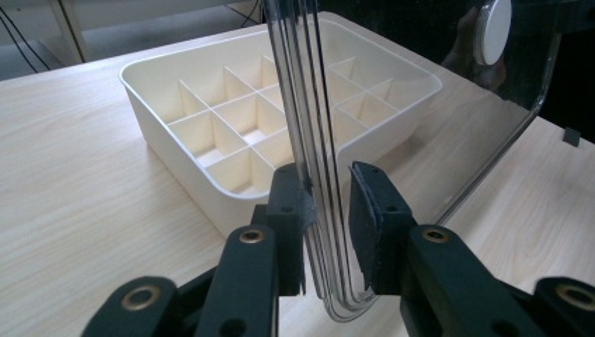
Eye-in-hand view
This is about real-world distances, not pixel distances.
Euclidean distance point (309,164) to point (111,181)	27 cm
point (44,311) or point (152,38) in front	point (44,311)
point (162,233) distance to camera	25 cm
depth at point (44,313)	20 cm
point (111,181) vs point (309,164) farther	point (111,181)
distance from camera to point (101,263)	23 cm
